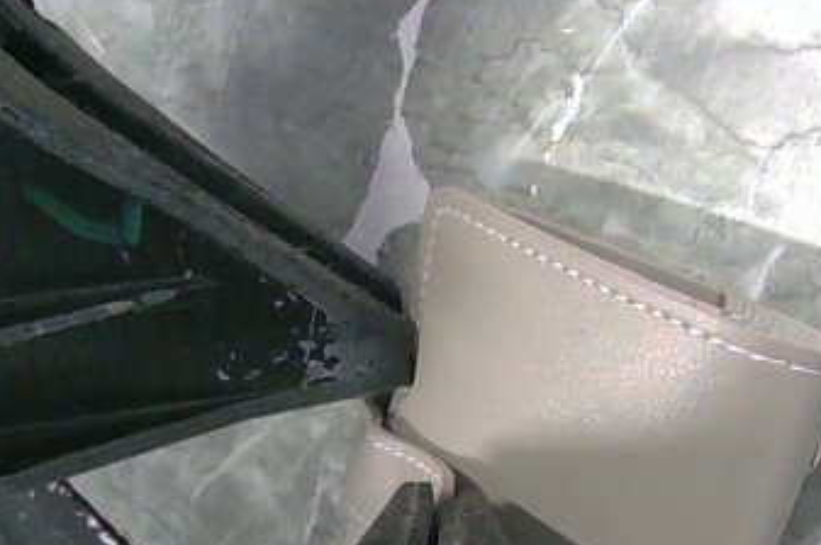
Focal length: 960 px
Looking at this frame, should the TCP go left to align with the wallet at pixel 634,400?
No
